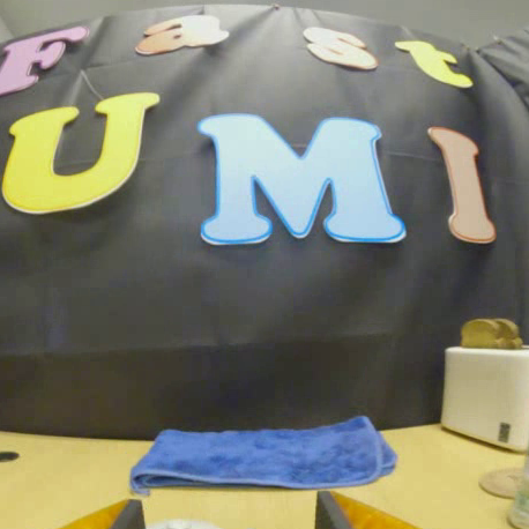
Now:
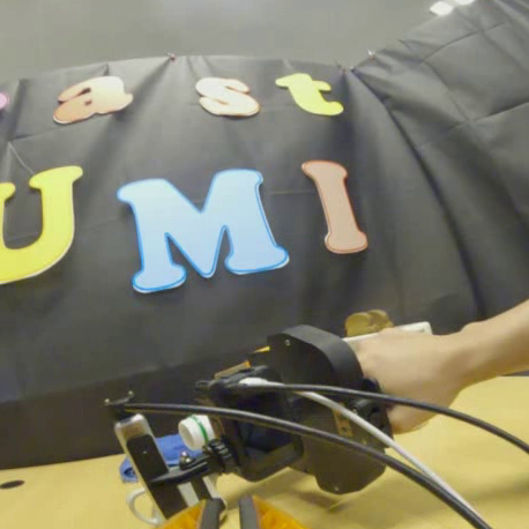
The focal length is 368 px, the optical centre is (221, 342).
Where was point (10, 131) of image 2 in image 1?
[86, 60]
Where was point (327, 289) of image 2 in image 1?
[442, 282]
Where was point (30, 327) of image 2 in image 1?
[65, 270]
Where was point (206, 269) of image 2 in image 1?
[298, 227]
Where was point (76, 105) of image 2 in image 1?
[163, 38]
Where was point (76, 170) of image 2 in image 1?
[153, 97]
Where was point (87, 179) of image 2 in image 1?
[163, 108]
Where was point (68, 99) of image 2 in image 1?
[155, 33]
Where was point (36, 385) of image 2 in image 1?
[58, 341]
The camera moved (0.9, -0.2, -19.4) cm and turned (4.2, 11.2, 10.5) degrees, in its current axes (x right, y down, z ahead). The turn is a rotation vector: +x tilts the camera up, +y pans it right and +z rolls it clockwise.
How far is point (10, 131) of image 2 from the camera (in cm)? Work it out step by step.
Match in image 1: (86, 60)
Lens distortion: too large to triangulate
Depth ≈ 79.7 cm
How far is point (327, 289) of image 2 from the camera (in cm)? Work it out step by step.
Match in image 1: (442, 282)
Lens distortion: too large to triangulate
Depth ≈ 89.0 cm
